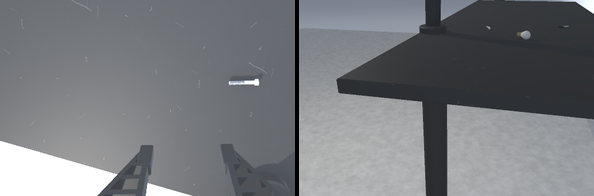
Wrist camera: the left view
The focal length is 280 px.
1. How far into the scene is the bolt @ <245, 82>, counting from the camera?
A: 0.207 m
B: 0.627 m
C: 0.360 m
C
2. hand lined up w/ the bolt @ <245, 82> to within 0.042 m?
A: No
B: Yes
A
